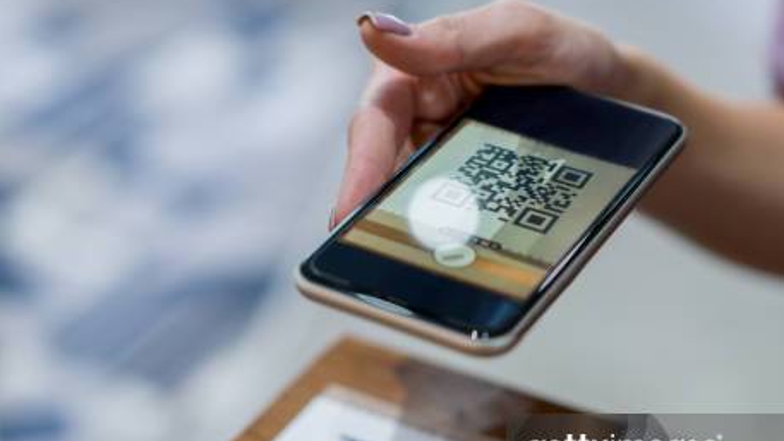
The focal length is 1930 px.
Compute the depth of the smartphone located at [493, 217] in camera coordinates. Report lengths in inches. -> 26.0 inches
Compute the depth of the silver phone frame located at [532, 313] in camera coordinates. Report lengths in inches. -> 24.4 inches
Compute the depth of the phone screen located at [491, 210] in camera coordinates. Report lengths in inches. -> 26.2 inches
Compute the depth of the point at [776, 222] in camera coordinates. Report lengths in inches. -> 34.6 inches
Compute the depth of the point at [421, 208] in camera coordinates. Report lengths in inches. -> 26.1 inches
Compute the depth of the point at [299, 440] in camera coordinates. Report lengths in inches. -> 28.2 inches
